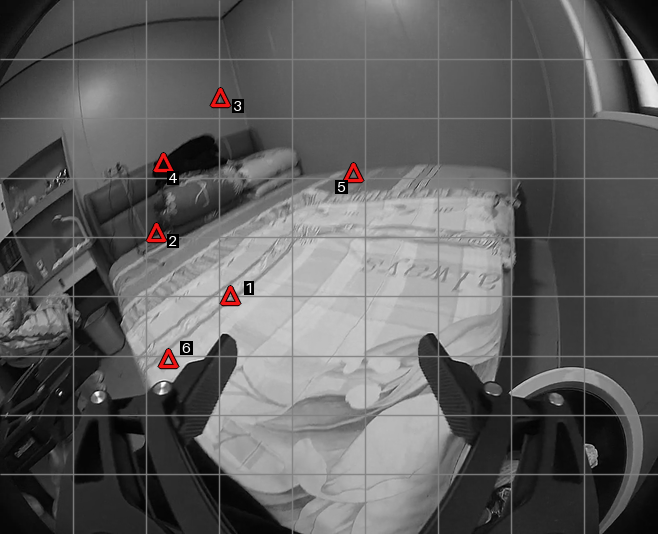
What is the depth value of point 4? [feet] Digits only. 4.6
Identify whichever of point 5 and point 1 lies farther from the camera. point 5
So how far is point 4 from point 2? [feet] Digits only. 2.0
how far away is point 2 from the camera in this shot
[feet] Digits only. 5.6
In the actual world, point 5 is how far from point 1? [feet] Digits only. 4.8
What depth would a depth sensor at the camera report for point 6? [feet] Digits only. 1.6
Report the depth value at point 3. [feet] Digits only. 6.6
